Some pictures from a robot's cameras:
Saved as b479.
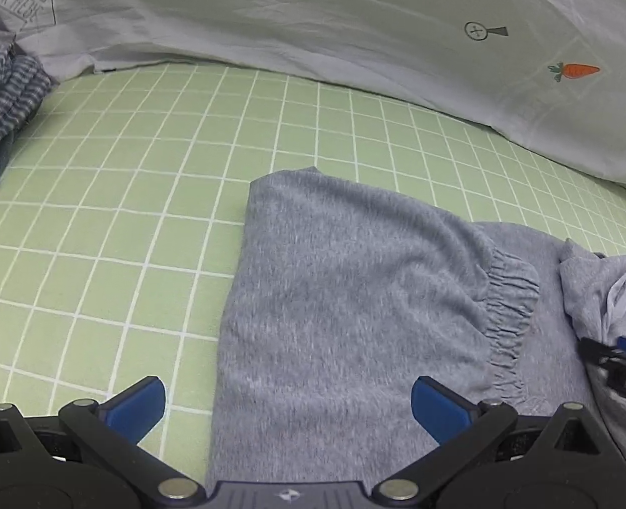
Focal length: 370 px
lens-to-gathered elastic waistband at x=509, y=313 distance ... 23 centimetres
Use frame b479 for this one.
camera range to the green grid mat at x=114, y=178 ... 28 centimetres
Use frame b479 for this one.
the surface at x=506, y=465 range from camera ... 6 centimetres
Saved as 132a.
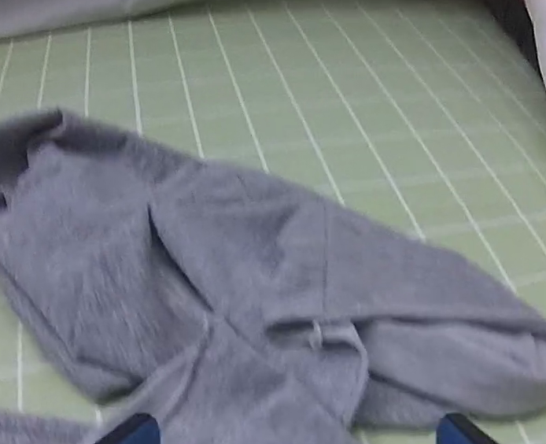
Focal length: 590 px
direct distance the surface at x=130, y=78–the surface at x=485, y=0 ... 36 centimetres
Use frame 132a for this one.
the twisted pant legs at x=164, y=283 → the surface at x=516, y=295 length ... 18 centimetres
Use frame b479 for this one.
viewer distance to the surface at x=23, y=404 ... 17 centimetres
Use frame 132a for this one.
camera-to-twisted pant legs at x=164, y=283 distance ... 29 centimetres
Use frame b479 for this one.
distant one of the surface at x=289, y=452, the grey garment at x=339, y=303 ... The grey garment at x=339, y=303
